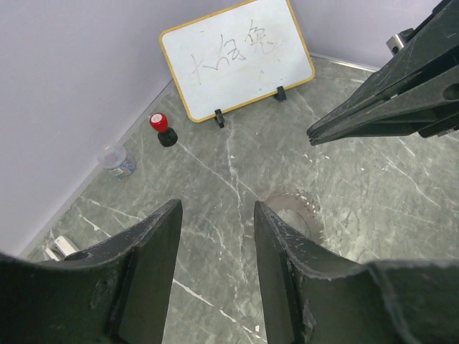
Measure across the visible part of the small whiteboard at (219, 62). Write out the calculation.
Physical size ≈ 29.8 cm
Edges: (174, 79), (301, 33)
Size in the image = √((301 - 174)² + (79 - 33)²) = 135 px
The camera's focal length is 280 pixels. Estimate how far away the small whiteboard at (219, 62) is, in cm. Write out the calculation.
Distance = focal length × physical size / size in the image = 280 × 29.8 / 135 = 61.8 cm
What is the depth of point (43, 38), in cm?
46.0
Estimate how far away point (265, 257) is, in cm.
9.4
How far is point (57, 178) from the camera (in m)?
0.578
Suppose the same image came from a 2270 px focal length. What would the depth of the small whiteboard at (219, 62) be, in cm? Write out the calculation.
Distance = focal length × physical size / size in the image = 2270 × 29.8 / 135 = 501.1 cm
